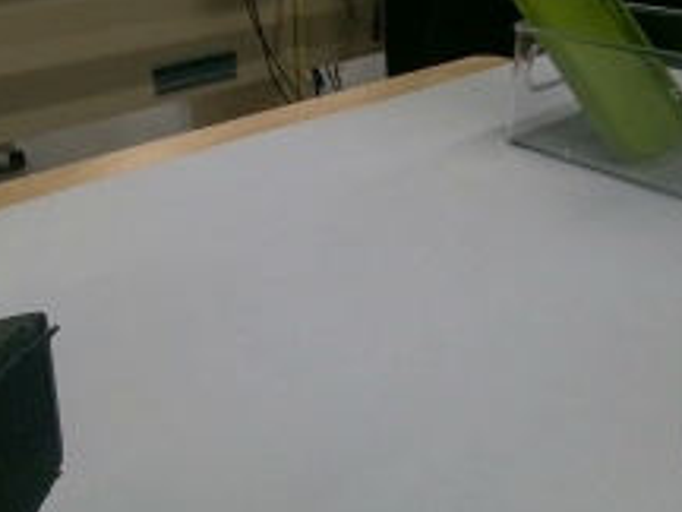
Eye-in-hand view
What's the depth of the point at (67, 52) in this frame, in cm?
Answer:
136.1
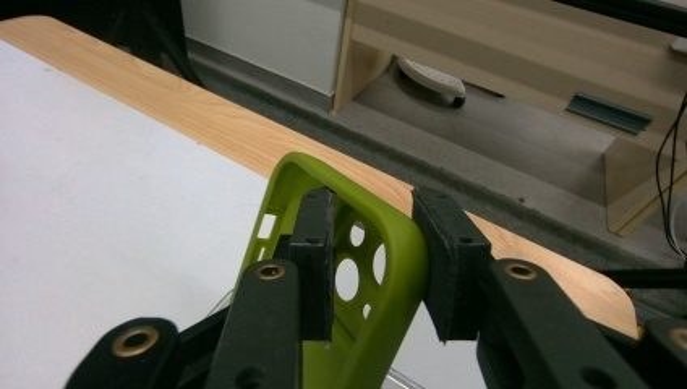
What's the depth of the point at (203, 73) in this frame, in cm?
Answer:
162.6
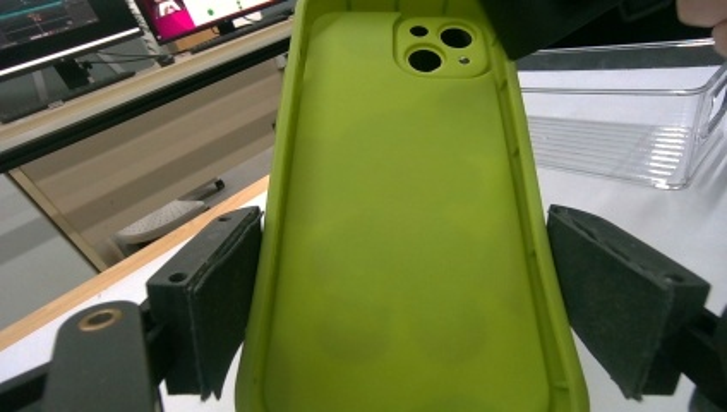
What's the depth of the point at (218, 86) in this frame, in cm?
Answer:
135.9
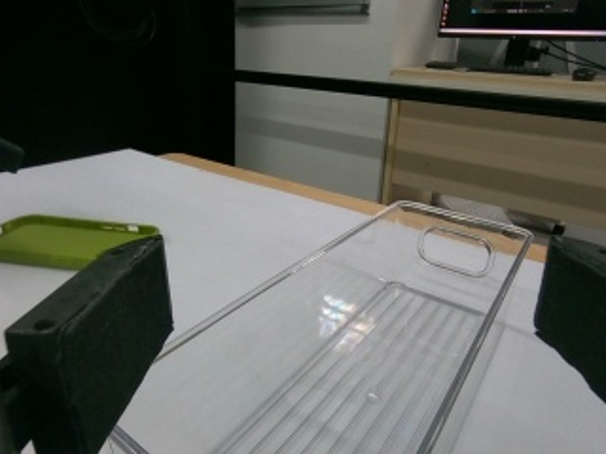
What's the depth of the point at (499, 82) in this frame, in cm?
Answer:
123.3
